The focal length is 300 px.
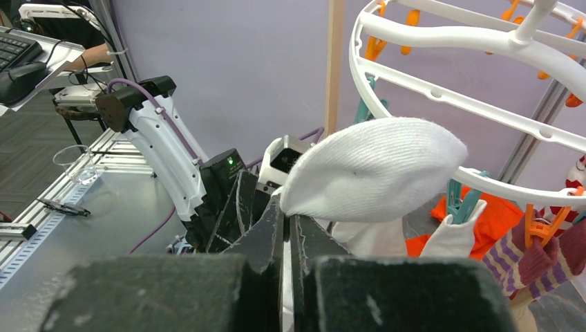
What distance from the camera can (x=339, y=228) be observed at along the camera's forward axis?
0.349m

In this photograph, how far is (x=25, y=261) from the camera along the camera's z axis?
0.670m

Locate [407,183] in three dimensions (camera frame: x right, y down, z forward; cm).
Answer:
(4.0, 0.6, 10.3)

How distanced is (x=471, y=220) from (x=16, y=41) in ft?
2.707

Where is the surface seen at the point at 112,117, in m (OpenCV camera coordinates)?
(-0.286, -0.079, 0.475)

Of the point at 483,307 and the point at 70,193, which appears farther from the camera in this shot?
the point at 70,193

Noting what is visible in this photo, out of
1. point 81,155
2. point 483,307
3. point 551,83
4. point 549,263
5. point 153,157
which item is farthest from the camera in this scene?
point 81,155

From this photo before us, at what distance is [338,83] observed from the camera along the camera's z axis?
0.584 metres

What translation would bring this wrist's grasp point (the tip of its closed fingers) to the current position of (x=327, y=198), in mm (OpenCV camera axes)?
(15, -5, -40)

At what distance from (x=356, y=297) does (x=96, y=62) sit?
86.1 centimetres

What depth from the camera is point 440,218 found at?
2.279 feet

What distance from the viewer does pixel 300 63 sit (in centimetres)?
69.9

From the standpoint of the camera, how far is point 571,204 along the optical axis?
0.245m

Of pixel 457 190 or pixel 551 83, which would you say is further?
pixel 551 83

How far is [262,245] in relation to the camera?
83 millimetres

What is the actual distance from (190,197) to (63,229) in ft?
1.602

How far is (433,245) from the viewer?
1.036ft

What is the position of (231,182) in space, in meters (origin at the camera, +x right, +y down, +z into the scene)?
(-0.083, 0.021, 0.412)

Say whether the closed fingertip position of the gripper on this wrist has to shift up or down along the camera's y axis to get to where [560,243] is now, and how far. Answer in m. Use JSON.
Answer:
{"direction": "down", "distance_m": 0.059}

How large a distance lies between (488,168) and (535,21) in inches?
26.03

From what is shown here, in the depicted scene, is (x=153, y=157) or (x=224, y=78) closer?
(x=153, y=157)

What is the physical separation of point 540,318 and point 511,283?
0.377 metres

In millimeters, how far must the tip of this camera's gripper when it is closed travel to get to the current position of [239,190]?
179

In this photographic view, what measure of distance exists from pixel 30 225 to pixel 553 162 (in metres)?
1.272

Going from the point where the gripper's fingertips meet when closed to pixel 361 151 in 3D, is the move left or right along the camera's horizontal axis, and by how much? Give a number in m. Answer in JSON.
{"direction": "right", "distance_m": 0.025}

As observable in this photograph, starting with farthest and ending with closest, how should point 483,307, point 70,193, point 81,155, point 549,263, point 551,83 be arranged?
point 81,155 → point 70,193 → point 551,83 → point 549,263 → point 483,307

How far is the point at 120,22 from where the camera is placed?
674 mm
